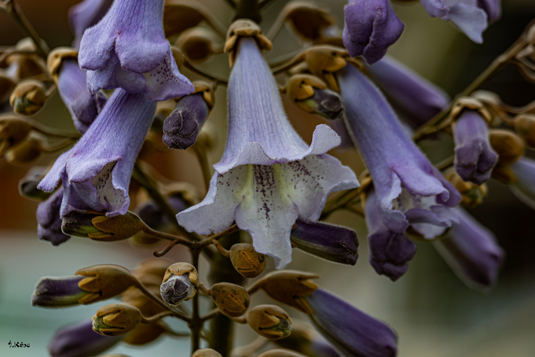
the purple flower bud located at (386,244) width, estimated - 10 millimetres
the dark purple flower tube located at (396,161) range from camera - 224 millimetres
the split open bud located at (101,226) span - 20 millimetres
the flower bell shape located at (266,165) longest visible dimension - 55 millimetres
